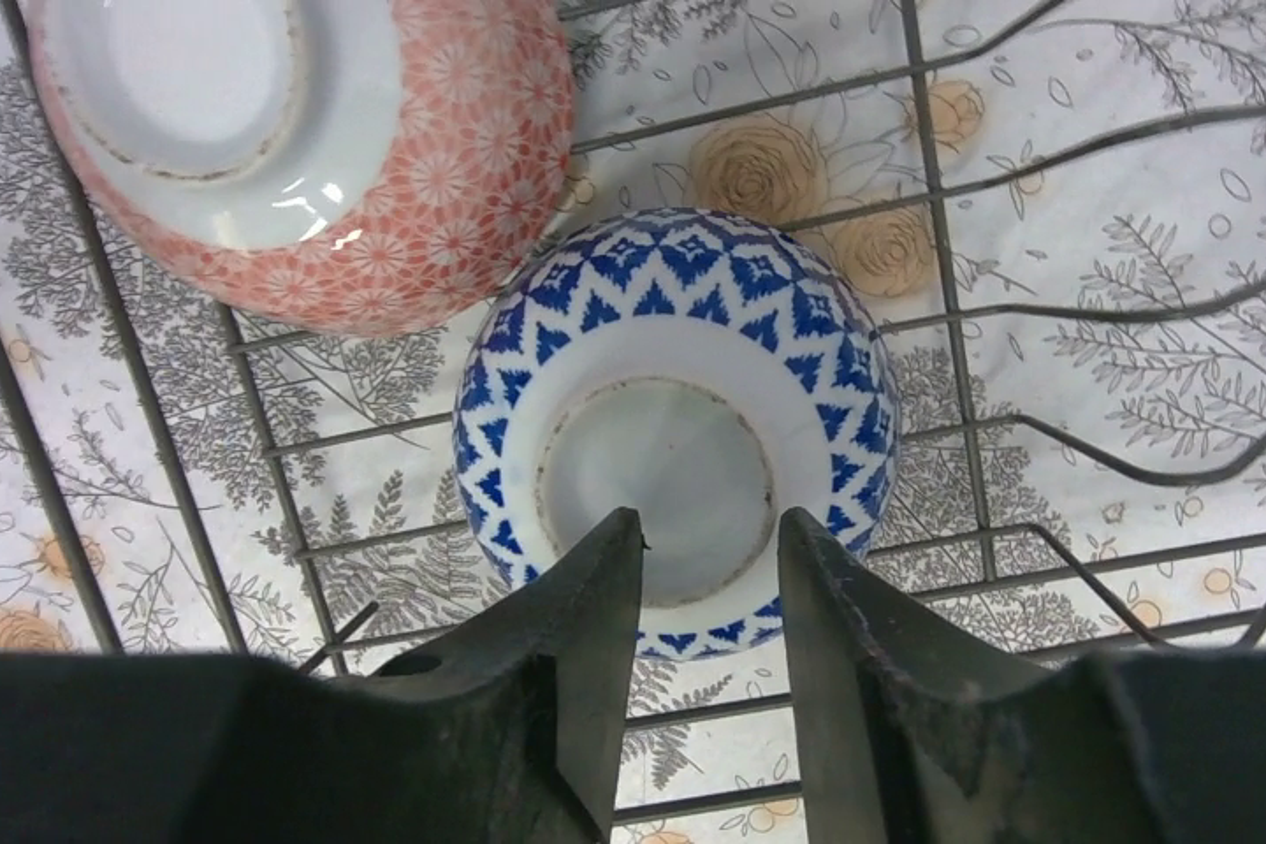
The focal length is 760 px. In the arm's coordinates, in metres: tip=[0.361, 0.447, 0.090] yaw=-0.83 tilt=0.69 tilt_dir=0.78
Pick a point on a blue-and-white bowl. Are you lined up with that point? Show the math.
Blue-and-white bowl: at (681, 394)
Where the gripper would land, going straight down: (708, 524)
Offset right in the picture ≈ -0.005 m
Offset up in the picture ≈ 0.026 m
Picture right, in the arm's axes = (cos(yaw), sin(yaw)) = (cos(-0.83), sin(-0.83)) = (0.675, -0.738)
Picture up, in the arm's axes = (-sin(yaw), cos(yaw)) = (0.738, 0.675)
Move = offset right × picture right + offset up × picture up = -0.005 × (0.675, -0.738) + 0.026 × (0.738, 0.675) = (0.016, 0.021) m
New position = tip + move = (0.361, 0.447) + (0.016, 0.021) = (0.377, 0.468) m
Length of the move = √(0.016² + 0.021²) = 0.026 m
Lined up (within 0.02 m)? 0.026 ≥ 0.02, so no
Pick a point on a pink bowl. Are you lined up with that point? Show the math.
Pink bowl: at (340, 194)
Where the gripper would land, going straight down: (708, 524)
Offset right in the picture ≈ -0.072 m
Offset up in the picture ≈ 0.065 m
Picture right, in the arm's axes = (cos(yaw), sin(yaw)) = (cos(-0.83), sin(-0.83)) = (0.675, -0.738)
Picture up, in the arm's axes = (-sin(yaw), cos(yaw)) = (0.738, 0.675)
Move = offset right × picture right + offset up × picture up = -0.072 × (0.675, -0.738) + 0.065 × (0.738, 0.675) = (-0.001, 0.097) m
New position = tip + move = (0.361, 0.447) + (-0.001, 0.097) = (0.360, 0.544) m
Length of the move = √((-0.001)² + 0.097²) = 0.097 m
Lined up (within 0.02 m)? 0.097 ≥ 0.02, so no
